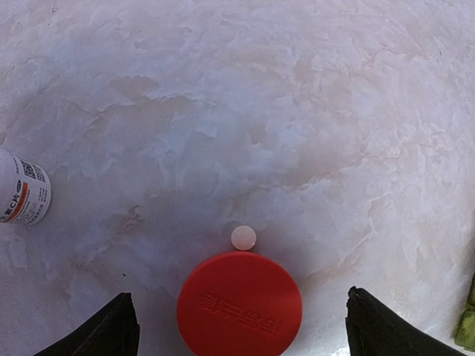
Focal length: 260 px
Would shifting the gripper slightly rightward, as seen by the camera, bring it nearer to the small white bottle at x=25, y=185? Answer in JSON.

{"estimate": "no"}

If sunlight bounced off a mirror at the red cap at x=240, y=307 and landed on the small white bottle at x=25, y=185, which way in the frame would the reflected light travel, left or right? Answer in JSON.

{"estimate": "left"}

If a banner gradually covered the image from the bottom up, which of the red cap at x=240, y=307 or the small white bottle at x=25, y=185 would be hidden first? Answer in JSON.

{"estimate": "the red cap"}

